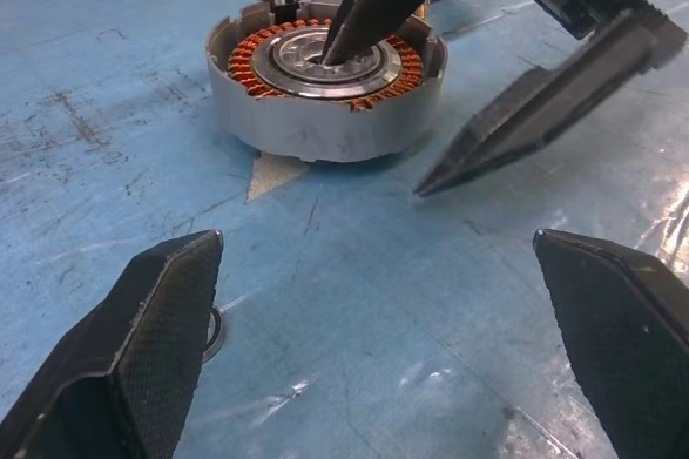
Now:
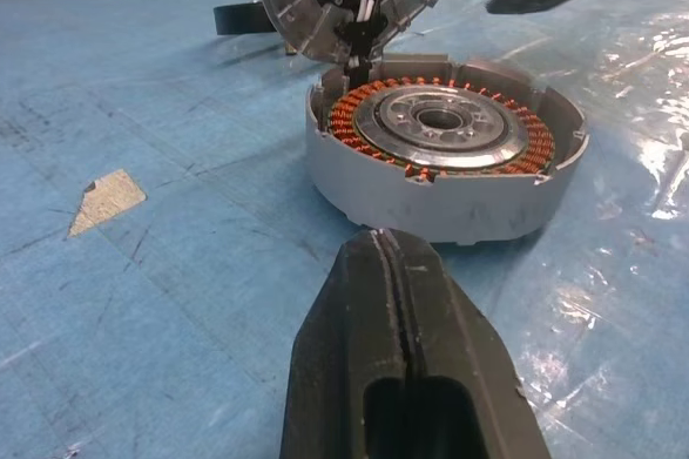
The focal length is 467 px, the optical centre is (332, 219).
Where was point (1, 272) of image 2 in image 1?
[198, 231]
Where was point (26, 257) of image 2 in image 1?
[216, 218]
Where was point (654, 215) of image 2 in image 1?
out of view
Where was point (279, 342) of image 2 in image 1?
[458, 311]
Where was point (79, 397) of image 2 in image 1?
[290, 346]
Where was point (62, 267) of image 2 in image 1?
[249, 229]
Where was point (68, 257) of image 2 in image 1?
[252, 220]
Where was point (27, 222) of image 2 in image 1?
[209, 185]
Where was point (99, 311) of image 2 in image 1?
[290, 272]
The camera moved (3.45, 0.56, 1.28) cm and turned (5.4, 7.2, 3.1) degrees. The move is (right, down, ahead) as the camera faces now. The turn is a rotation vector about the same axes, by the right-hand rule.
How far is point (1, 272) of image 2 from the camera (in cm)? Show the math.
In image 1: (198, 231)
Lens distortion: small
With the camera's turn undone = (198, 231) rotated by (-5.4, -7.2, -3.1) degrees = (133, 286)
Parallax in x = 133 − 1 = 132 px
Pixels from centre = 133 − 332 = -199 px
Depth = (focal length × move right − pixels from centre × move ahead) ÷ parallax = (467 × 3.45 − (-199) × 1.28) ÷ 132 = (1611.15 − (-254.72)) ÷ 132 = 1865.87 ÷ 132 = 14.1 cm
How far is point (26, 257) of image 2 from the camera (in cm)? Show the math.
In image 1: (216, 218)
Lens distortion: small
With the camera's turn undone = (216, 218) rotated by (-5.4, -7.2, -3.1) degrees = (152, 271)
Parallax in x = 152 − 26 = 126 px
Pixels from centre = 152 − 332 = -180 px
Depth = (focal length × move right − pixels from centre × move ahead) ÷ parallax = (467 × 3.45 − (-180) × 1.28) ÷ 126 = (1611.15 − (-230.4)) ÷ 126 = 1841.55 ÷ 126 = 14.6 cm
